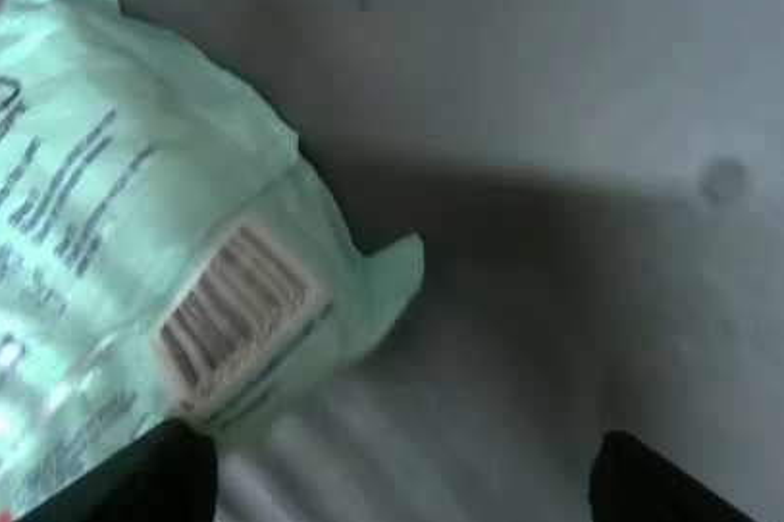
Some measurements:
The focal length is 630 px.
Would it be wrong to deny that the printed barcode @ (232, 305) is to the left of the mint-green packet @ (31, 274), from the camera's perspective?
no
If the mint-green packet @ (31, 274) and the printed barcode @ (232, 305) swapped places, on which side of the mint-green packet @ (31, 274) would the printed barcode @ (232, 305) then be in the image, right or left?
left
